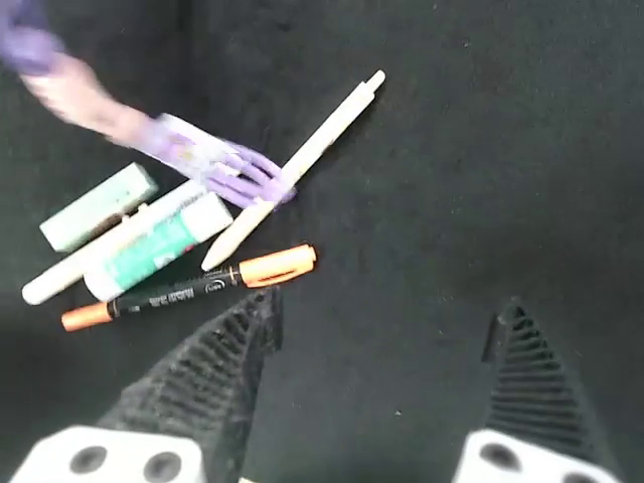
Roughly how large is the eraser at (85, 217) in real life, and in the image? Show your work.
Real span ~ 6.4 cm
Endpoints: (49, 243), (148, 176)
Apparent span = sqrt((148 - 49)**2 + (243 - 176)**2) = 120 px
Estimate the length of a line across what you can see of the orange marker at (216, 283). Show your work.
Real span ~ 14.3 cm
Endpoints: (64, 325), (316, 257)
Apparent span = sqrt((316 - 64)**2 + (325 - 257)**2) = 261 px
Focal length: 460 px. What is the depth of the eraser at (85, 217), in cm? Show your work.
Distance from the camera = focal length * real span / apparent span = 460 * 6.4 / 120 = 24.5 cm
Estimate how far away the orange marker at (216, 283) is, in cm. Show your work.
Distance from the camera = focal length * real span / apparent span = 460 * 14.3 / 261 = 25.2 cm
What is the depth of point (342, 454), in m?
0.26
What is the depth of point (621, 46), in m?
0.26
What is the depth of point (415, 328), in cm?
26.1
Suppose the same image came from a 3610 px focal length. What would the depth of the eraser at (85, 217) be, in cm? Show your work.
Distance from the camera = focal length * real span / apparent span = 3610 * 6.4 / 120 = 192.5 cm
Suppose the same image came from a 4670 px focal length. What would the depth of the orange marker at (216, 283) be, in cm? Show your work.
Distance from the camera = focal length * real span / apparent span = 4670 * 14.3 / 261 = 255.9 cm
